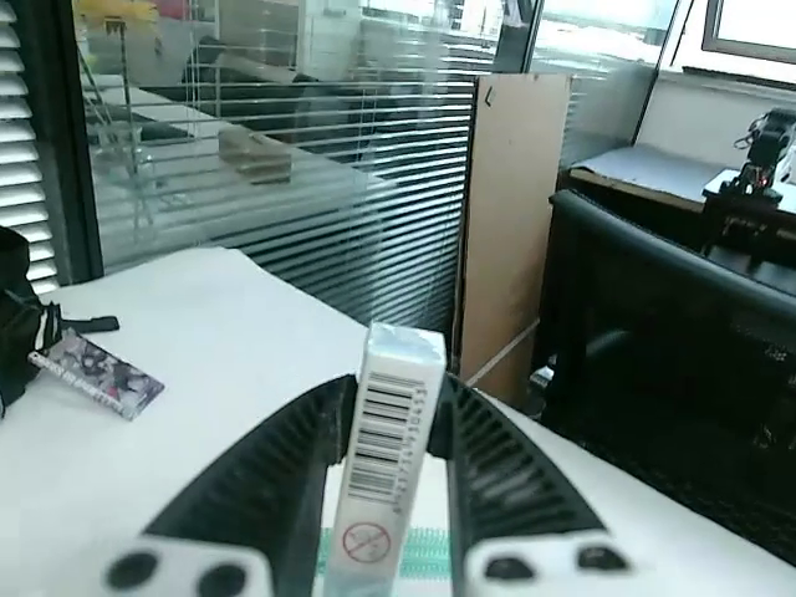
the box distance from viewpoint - 0.133m
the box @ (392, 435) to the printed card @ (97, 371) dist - 0.453m
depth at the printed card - 0.495m
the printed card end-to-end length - 0.096m
